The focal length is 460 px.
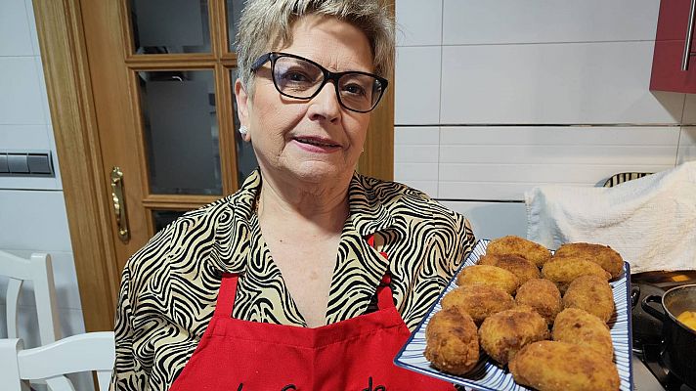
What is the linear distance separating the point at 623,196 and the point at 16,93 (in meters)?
1.98

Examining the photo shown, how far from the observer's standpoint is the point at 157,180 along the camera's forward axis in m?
1.74

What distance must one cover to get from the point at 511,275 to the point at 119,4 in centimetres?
155

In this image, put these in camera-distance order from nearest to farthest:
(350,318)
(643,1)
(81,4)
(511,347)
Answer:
(511,347) < (350,318) < (643,1) < (81,4)

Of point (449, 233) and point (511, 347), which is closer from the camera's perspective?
point (511, 347)

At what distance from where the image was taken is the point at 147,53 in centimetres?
162

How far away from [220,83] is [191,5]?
0.27 meters

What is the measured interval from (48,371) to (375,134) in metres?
1.07

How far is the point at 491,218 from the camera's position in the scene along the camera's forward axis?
1533mm

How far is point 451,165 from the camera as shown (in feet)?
4.95

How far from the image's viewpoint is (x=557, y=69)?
138 cm

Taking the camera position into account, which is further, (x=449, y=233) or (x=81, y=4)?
(x=81, y=4)

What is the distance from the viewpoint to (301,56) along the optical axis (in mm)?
795

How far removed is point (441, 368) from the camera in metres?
0.48

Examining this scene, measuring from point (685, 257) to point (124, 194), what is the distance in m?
1.80

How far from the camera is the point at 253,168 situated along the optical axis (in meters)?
1.71

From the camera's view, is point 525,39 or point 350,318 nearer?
point 350,318

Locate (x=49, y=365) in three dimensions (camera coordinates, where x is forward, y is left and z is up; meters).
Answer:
(1.05, 0.67, -0.38)

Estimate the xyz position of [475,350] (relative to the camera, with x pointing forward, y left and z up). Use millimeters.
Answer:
(503, -139, -169)

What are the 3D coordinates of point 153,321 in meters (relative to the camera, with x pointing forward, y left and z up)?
(0.86, 0.36, -0.23)

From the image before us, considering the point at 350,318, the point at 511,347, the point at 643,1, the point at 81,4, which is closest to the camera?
the point at 511,347

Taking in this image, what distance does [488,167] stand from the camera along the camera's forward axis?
1490mm

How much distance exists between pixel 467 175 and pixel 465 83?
293 millimetres
